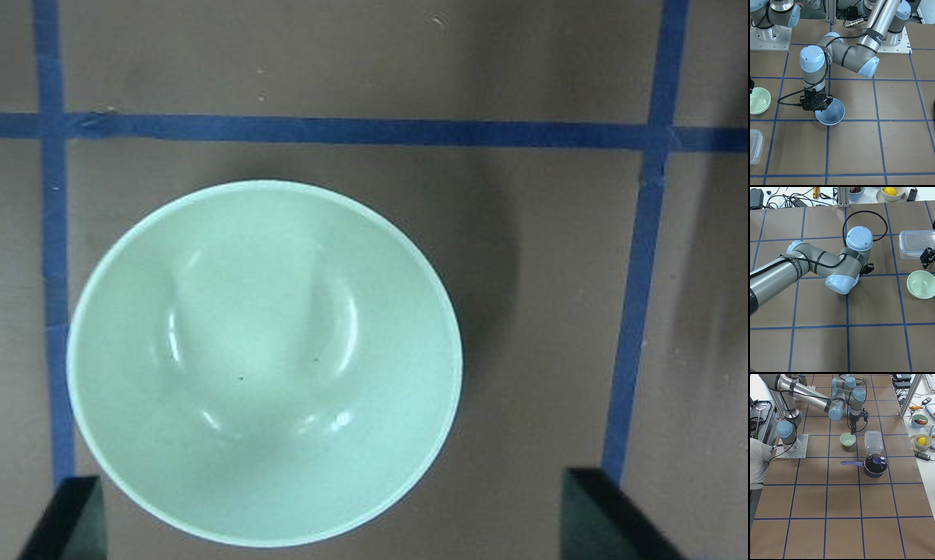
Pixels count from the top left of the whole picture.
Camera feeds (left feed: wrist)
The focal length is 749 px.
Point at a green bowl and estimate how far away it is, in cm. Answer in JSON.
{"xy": [265, 362], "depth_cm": 31.0}
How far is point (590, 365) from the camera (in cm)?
31.3
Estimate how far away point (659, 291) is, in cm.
30.6
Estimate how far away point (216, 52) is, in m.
0.29
